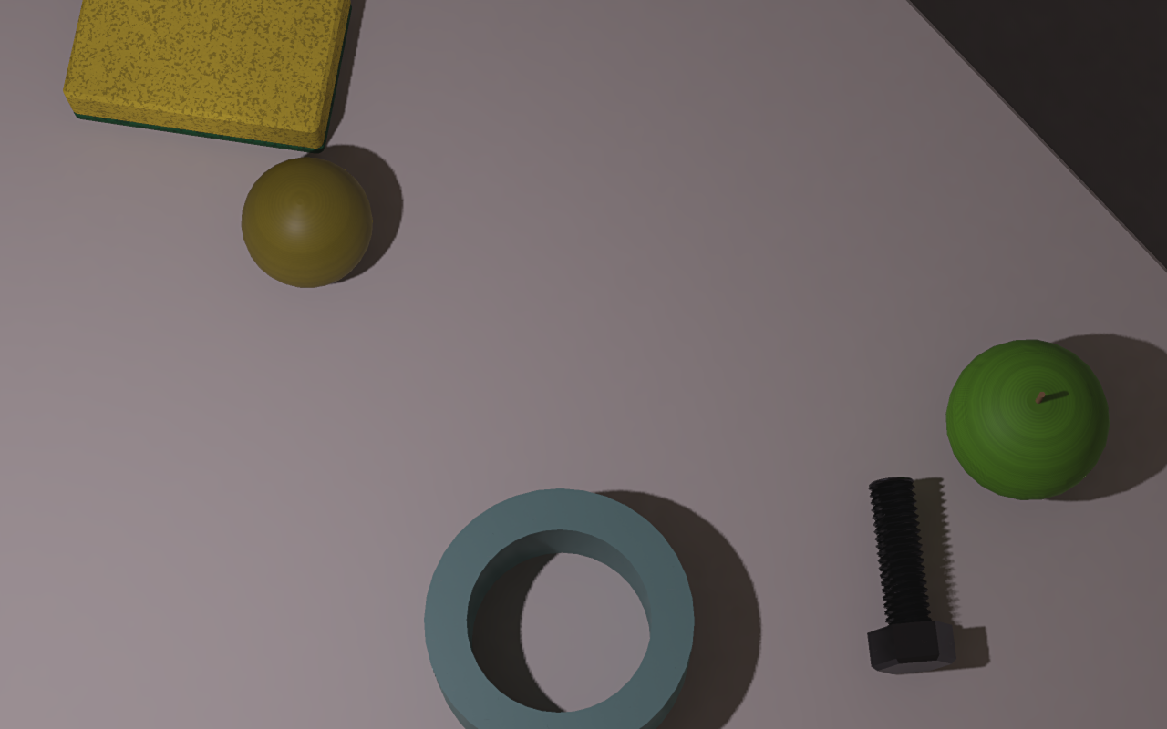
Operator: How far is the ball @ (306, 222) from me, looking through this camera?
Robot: About 1.18 meters from the camera.
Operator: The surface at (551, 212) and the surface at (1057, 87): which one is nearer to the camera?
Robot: Looks like the surface at (551, 212).
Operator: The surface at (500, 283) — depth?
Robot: I'd estimate 1.23 meters.
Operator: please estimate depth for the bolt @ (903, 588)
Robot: Estimated at 1.16 meters.
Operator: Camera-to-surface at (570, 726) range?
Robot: That's 1.13 meters.
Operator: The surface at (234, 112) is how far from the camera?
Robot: 1.22 meters.
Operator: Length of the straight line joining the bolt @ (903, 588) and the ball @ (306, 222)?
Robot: That's roughly 0.30 meters.
